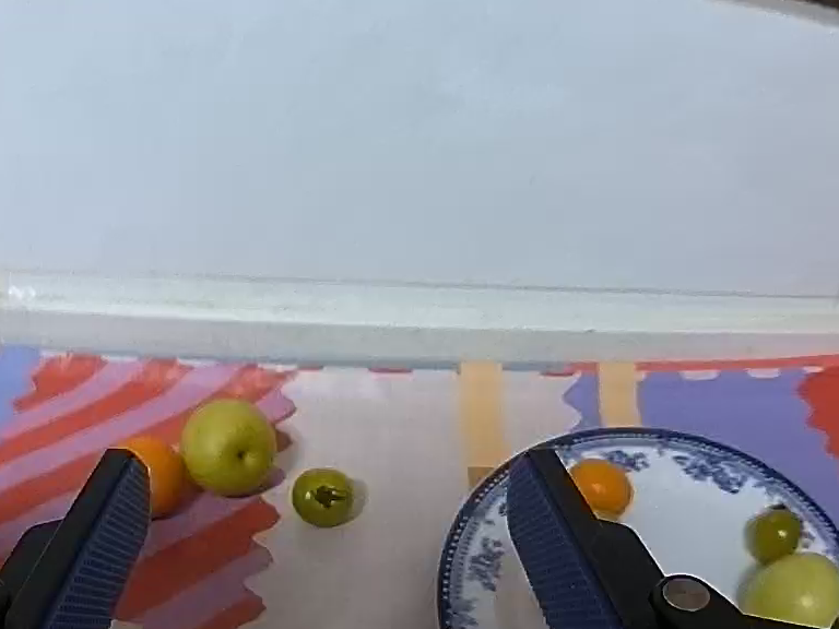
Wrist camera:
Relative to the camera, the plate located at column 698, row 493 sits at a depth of 0.31 meters.
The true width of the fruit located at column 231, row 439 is 0.05 meters.
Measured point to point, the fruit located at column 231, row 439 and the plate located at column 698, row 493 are 0.25 meters apart.
